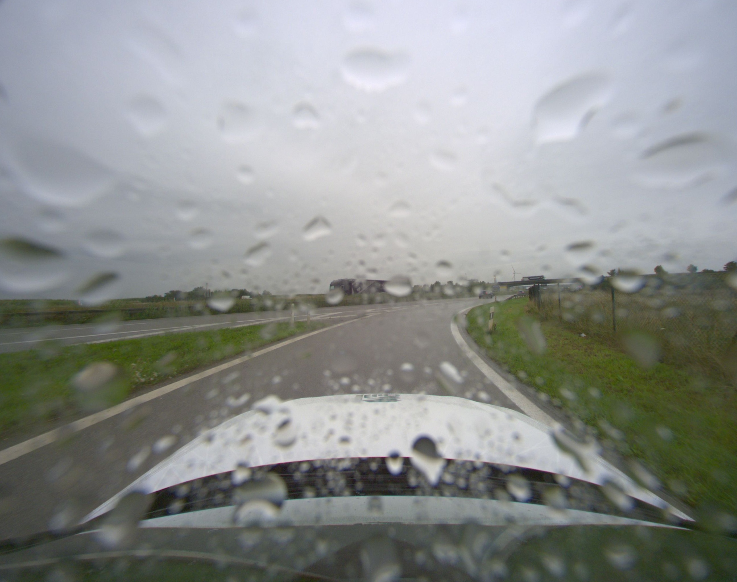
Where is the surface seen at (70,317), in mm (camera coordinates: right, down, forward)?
(-16955, 1546, 15430)

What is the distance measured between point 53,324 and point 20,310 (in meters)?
1.71

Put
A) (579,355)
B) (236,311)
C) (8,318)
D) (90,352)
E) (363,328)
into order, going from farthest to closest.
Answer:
(236,311) > (8,318) > (363,328) > (90,352) > (579,355)

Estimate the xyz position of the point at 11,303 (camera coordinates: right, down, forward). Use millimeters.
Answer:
(-19234, 766, 14638)

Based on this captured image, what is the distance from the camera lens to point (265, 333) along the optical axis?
9.22 m

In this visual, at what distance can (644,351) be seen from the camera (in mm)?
5997

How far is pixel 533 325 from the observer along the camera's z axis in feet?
37.8

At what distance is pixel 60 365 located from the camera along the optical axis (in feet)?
20.7

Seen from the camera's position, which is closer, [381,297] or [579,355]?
[579,355]

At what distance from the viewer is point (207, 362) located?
5.81 meters

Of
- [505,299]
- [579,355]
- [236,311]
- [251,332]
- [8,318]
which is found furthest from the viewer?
[505,299]

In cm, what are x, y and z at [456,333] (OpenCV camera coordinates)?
(300, 157, 1002)

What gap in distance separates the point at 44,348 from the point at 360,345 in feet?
26.1

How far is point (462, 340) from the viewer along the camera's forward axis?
852cm

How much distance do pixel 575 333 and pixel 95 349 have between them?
13853 millimetres

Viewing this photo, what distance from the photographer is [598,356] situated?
6181mm

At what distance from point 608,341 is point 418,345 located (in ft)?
16.2

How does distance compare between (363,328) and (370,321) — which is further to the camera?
(370,321)

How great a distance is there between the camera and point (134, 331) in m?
11.3

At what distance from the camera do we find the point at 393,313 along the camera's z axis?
18.7 meters

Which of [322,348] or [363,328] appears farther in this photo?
[363,328]

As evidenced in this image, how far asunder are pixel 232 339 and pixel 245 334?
0.56m

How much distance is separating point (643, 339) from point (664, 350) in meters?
0.66
